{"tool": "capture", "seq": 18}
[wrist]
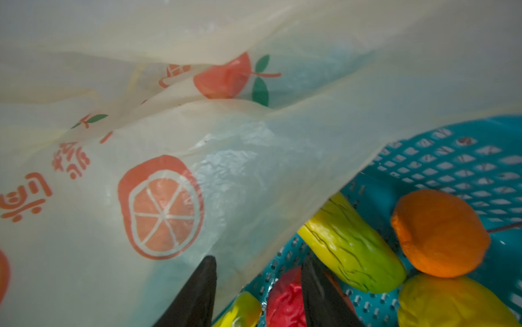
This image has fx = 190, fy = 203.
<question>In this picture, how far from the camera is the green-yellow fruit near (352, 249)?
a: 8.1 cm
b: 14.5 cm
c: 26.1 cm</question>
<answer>b</answer>
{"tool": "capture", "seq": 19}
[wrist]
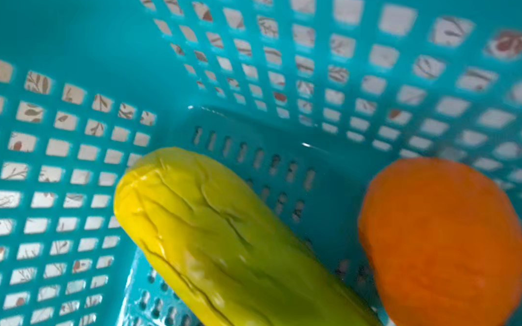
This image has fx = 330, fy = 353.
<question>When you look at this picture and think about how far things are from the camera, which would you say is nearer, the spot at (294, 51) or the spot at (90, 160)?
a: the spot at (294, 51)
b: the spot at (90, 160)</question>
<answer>a</answer>
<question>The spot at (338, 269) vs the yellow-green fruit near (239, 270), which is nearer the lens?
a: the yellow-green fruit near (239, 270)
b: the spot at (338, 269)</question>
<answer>a</answer>
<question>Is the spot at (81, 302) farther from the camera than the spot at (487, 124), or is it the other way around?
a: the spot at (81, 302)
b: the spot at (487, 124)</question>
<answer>a</answer>
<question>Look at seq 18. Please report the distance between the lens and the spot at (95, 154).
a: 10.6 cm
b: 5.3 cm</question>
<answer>a</answer>
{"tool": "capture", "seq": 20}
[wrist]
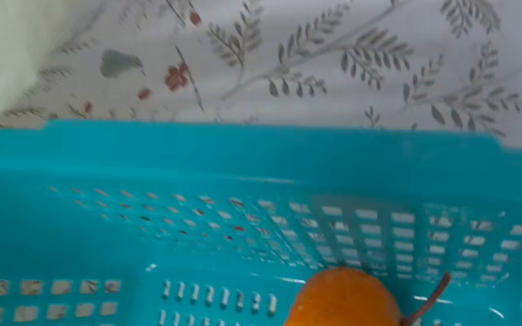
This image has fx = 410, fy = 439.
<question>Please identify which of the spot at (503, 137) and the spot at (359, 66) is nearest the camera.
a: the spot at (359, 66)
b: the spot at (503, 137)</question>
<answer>b</answer>
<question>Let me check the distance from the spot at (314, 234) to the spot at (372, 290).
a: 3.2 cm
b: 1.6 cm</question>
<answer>a</answer>
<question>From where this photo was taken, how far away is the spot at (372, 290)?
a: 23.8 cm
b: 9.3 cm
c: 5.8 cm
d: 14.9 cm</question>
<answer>d</answer>
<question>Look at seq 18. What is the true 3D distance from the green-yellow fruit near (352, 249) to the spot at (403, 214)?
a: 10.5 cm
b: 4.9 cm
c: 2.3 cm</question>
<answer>b</answer>
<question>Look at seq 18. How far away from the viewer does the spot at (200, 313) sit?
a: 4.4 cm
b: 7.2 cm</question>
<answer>b</answer>
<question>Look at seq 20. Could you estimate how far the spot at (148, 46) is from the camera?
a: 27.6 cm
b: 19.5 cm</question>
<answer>a</answer>
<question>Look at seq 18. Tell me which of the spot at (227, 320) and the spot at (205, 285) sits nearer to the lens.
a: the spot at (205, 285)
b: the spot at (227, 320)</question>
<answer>a</answer>
